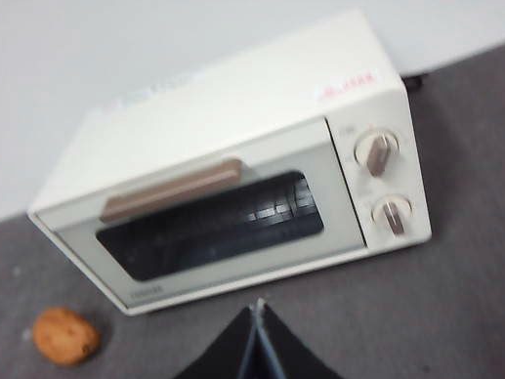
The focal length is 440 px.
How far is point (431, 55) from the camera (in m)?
0.730
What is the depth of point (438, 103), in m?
0.649
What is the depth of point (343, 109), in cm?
34.9
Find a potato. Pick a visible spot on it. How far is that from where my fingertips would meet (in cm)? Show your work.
Where the fingertips would meet: at (259, 316), depth ≈ 13.4 cm
Potato: at (66, 339), depth ≈ 51.1 cm
Ahead = object depth - fingertip depth = 51.1 - 13.4 = 37.7 cm
Right of the fingertips ≈ -22.2 cm
Down from the fingertips ≈ 9.9 cm
Distance = √(ahead² + right² + down²) = √(37.7² + (-22.2)² + 9.9²) = 44.9 cm
